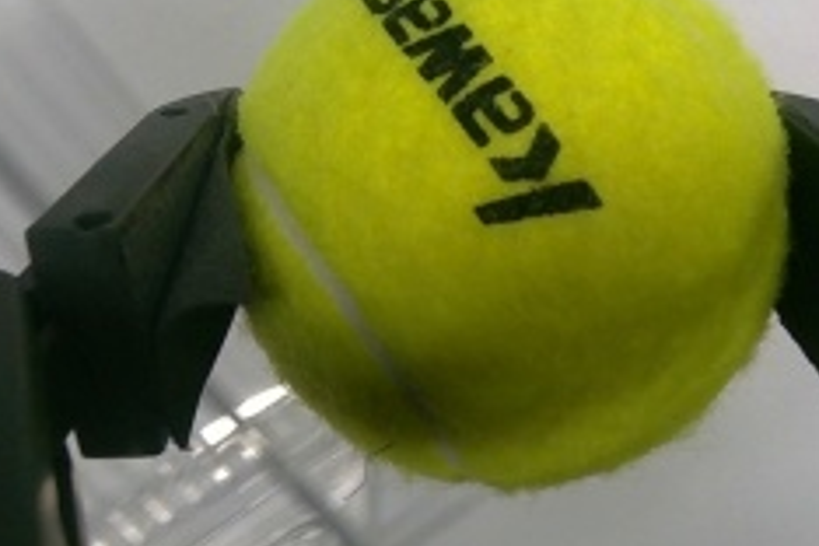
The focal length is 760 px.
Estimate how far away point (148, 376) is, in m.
0.077
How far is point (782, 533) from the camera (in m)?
0.231
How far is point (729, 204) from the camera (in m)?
0.079
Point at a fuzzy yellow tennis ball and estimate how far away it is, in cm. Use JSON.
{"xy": [509, 166], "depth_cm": 7.5}
